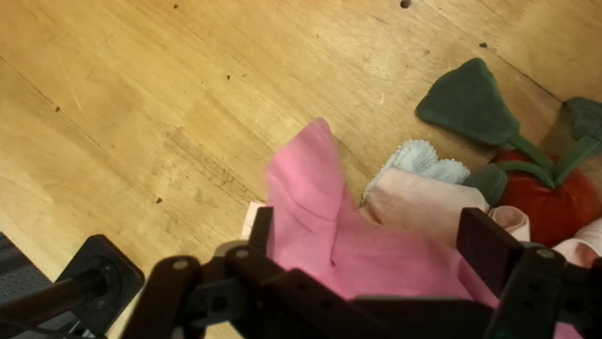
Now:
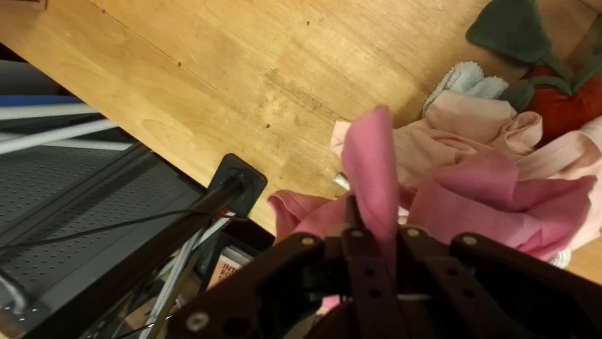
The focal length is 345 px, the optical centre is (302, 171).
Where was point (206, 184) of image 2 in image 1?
[53, 278]
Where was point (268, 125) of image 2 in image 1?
[159, 200]
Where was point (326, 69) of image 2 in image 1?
[244, 135]
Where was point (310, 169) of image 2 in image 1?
hidden
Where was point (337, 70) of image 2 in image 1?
[258, 137]
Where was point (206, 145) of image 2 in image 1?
[68, 220]
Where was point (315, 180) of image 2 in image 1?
hidden
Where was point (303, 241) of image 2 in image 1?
on the gripper
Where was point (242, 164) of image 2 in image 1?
[112, 251]
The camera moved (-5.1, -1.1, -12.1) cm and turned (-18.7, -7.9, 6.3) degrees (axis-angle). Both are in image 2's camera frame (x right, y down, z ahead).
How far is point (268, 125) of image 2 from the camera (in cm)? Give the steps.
Same point in image 1: (159, 200)
Lens distortion: small
With the camera's turn undone = (159, 200) rotated by (18.7, 7.9, -6.3) degrees = (208, 100)
Shift in x = 208 - 268 = -60 px
Pixels from centre = 208 - 302 = -94 px
Depth = (focal length * move right - pixels from centre * move ahead) / shift = (345 * (-5.1) - (-94) * (-12.1)) / (-60) = (-1759.5 - 1137.4) / (-60) = -2896.9 / (-60) = 48.3 cm
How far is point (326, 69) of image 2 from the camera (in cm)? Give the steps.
Same point in image 1: (244, 135)
Lens distortion: small
With the camera's turn undone = (244, 135) rotated by (18.7, 7.9, -6.3) degrees = (279, 19)
Shift in y = 19 - 69 = -50 px
Pixels from centre = 19 - 171 = -152 px
Depth = (focal length * move down - pixels from centre * move ahead) / shift = (345 * (-1.1) - (-152) * (-12.1)) / (-50) = (-379.5 - 1839.2) / (-50) = -2218.7 / (-50) = 44.4 cm
